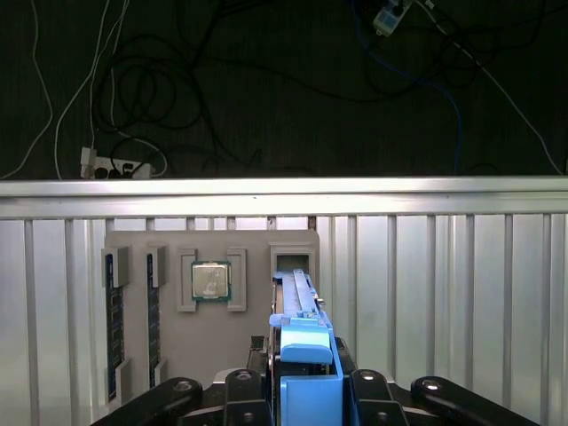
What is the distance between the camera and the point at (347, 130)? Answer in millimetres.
1186 mm
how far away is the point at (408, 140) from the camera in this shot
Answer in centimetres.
119.5 cm
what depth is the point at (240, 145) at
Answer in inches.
46.3 in
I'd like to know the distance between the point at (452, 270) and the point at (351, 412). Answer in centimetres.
28.6 cm
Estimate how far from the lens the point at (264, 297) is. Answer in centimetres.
34.1 cm
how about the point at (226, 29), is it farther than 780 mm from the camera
yep
